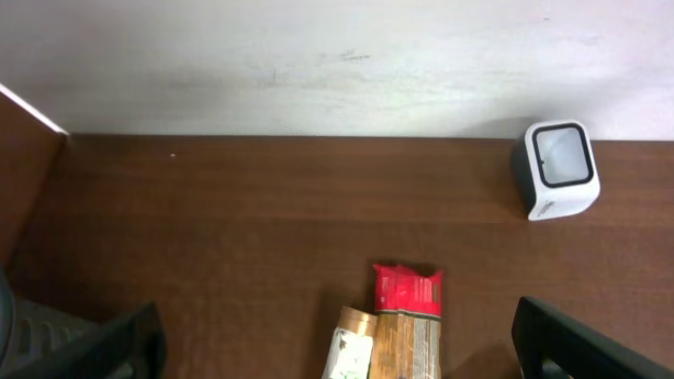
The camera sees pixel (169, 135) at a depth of 25 inches.
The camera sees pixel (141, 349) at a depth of 3 inches.
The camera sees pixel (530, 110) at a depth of 21 inches.
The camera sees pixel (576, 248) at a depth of 20 inches.
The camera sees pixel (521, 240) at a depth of 20 inches.
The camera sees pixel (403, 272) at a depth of 19 inches.
